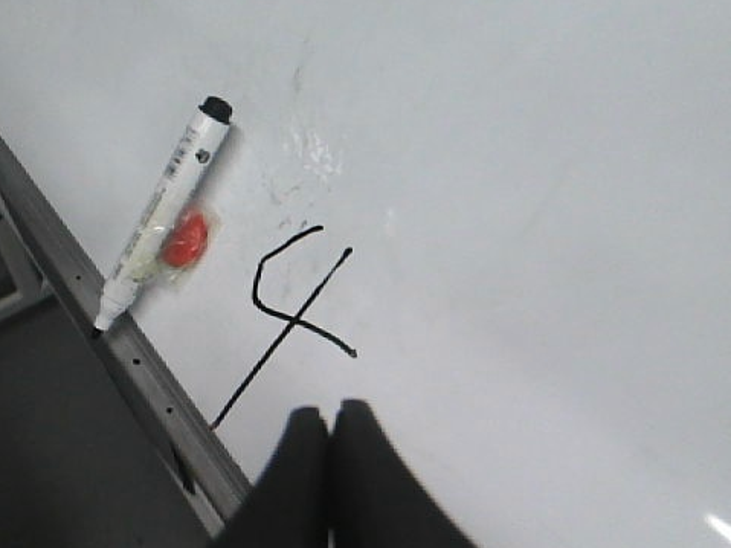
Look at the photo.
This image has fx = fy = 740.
**Question:** Find the distance between the point at (670,136) and the camera. Measure in centimetres. Leave out the unit.
**Answer:** 25.3

**Question:** Estimate how far from the lens the point at (562,313) is. Measure in centimetres. Leave out the unit.
**Answer:** 26.5

**Question:** Depth of the point at (249,458) from the viewer (centimetres)? Leave out the unit.
**Answer:** 32.4

**Question:** How much farther from the camera is the point at (115,98) than the point at (518,113) (centimetres)? Leave out the unit.
**Answer:** 11.2

**Question:** need distance the point at (249,458) to the point at (518,113)
Measure in centimetres. Leave out the unit.
**Answer:** 18.1

**Question:** Does the point at (188,202) sit beyond the 40 centimetres mark from the camera?
**Answer:** no

